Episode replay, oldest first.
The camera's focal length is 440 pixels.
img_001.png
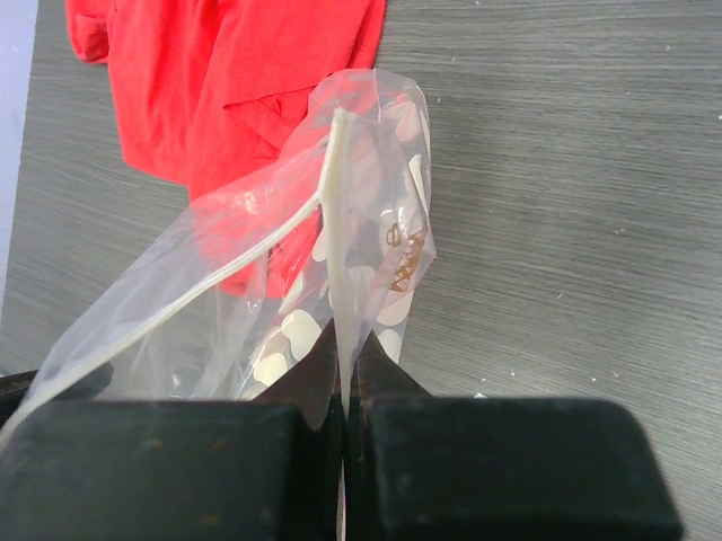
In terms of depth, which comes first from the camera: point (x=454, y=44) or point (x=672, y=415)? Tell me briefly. The closer one is point (x=672, y=415).
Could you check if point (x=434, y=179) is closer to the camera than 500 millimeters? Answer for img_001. yes
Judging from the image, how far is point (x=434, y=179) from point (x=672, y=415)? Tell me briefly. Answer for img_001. The distance is about 192 millimeters.
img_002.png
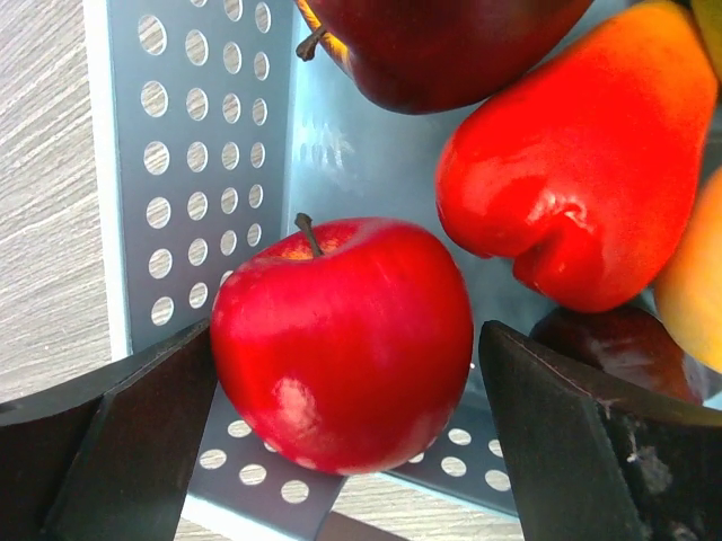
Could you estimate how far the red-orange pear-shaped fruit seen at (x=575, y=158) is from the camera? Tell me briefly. 99 millimeters.
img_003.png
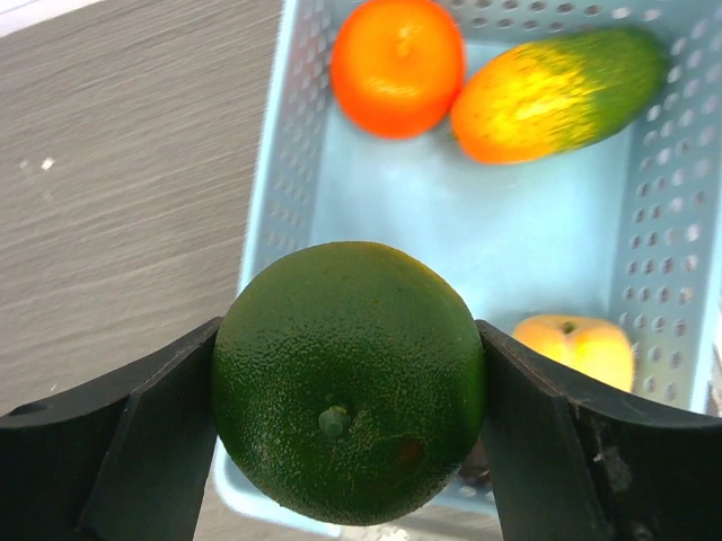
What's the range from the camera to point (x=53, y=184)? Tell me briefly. Roughly 320 millimeters.
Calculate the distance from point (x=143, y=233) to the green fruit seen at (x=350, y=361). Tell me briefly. Close to 262 millimeters.
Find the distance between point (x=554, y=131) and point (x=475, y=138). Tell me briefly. The distance is about 39 millimeters.
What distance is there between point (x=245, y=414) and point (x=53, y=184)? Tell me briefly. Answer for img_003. The distance is about 309 millimeters.
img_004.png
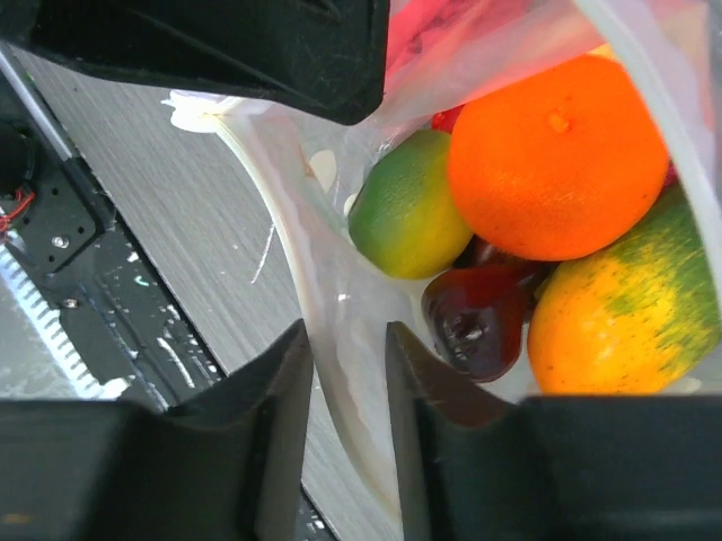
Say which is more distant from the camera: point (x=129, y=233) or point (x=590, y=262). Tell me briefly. Point (x=129, y=233) is the more distant one.
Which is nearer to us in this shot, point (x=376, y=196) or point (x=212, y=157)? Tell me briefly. Point (x=376, y=196).
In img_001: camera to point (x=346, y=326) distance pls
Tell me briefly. Roughly 131 millimeters.
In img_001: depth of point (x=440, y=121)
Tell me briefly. Looks like 293 millimeters.
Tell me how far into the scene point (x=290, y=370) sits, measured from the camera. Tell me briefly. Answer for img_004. Estimated at 98 millimeters.
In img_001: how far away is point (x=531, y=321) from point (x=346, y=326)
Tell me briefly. About 176 millimeters, straight-line.
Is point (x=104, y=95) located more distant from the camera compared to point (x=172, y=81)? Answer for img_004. yes
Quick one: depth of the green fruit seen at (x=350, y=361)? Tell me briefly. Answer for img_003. Somewhere near 97 millimeters.
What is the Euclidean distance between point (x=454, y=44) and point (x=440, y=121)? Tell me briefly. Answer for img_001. roughly 50 millimeters
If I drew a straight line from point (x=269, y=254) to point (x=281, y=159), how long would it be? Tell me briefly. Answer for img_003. They're about 49 millimeters apart.
